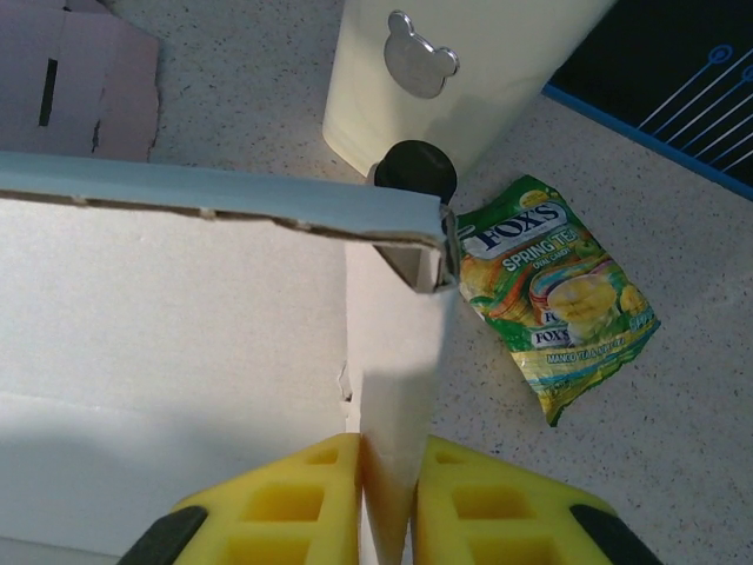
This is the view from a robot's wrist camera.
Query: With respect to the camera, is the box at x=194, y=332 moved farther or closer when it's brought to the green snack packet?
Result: farther
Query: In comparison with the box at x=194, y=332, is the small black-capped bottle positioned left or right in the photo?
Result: right
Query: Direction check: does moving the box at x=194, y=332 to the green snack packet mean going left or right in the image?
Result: right
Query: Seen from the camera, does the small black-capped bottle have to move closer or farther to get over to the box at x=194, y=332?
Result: closer
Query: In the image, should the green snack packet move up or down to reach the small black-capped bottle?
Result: up
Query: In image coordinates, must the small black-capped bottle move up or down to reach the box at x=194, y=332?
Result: down
